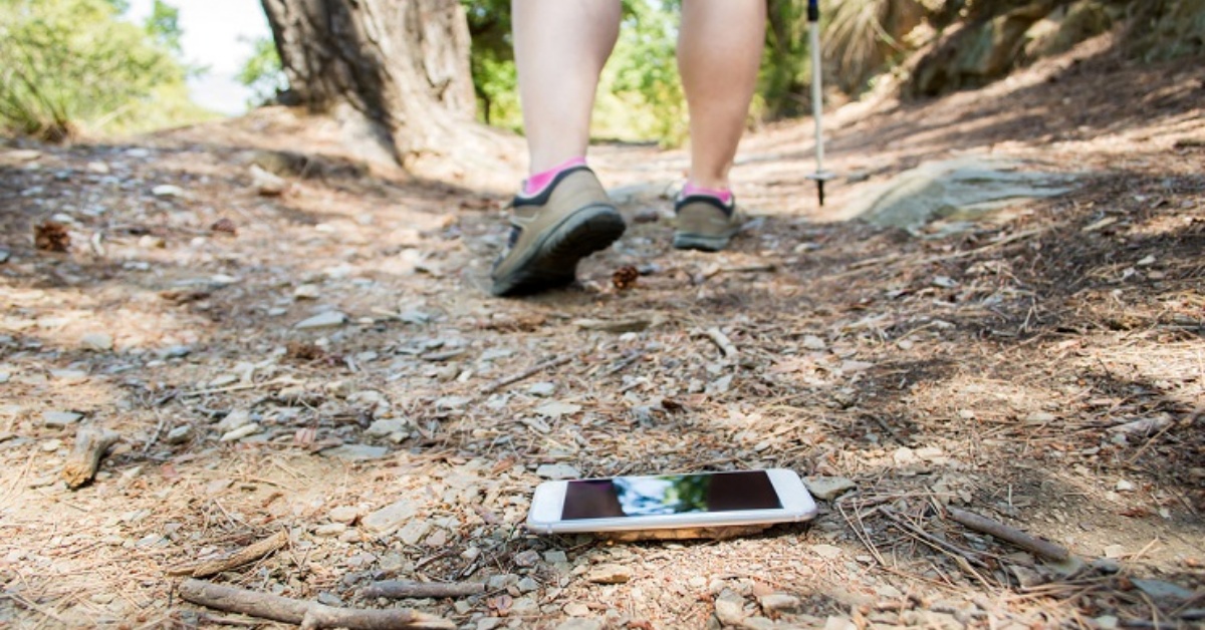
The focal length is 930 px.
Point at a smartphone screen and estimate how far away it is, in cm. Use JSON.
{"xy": [669, 494], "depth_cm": 47.0}
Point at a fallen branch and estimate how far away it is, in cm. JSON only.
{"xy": [1008, 534], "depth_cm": 42.1}
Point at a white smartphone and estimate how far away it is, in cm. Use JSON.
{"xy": [671, 503], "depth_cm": 46.0}
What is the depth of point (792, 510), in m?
0.446
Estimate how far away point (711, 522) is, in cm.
44.2
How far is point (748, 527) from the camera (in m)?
0.449
